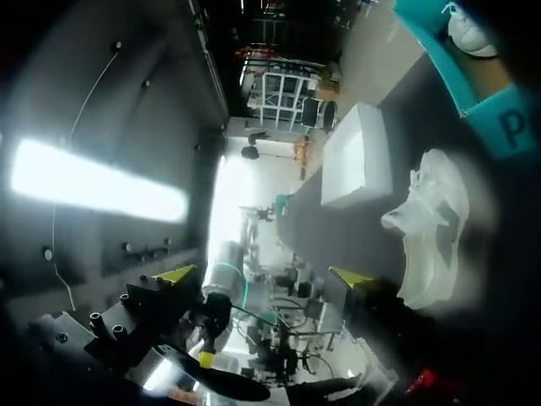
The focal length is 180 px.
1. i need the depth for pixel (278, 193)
481 centimeters.
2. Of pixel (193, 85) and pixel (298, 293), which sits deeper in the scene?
Pixel (193, 85).
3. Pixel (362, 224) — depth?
56 centimeters.
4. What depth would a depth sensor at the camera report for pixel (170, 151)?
332 centimeters.
